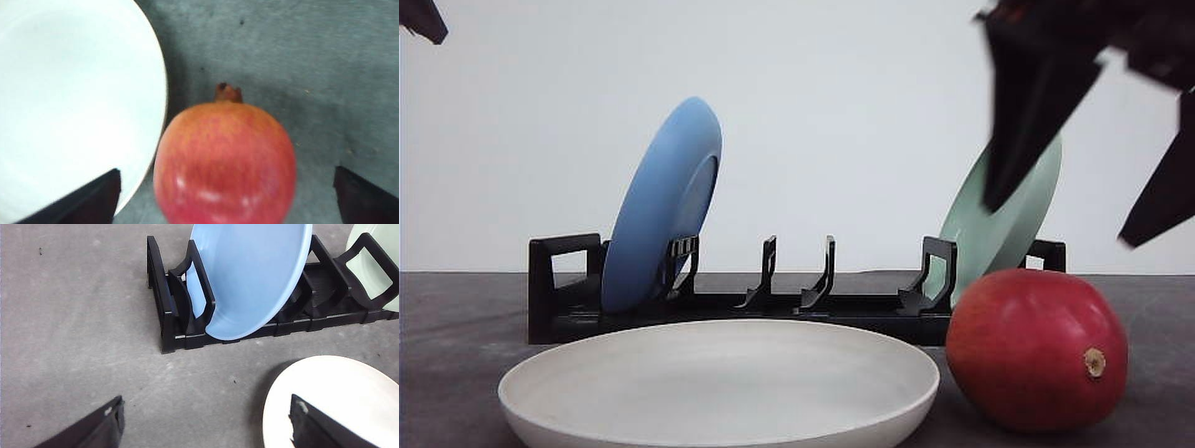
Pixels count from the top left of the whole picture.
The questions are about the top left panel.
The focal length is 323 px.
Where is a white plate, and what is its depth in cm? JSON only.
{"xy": [63, 87], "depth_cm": 24.8}
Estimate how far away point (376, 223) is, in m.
0.096
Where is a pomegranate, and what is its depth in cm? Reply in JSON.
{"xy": [224, 177], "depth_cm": 14.4}
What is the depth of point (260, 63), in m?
0.222
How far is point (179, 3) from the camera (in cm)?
24.2
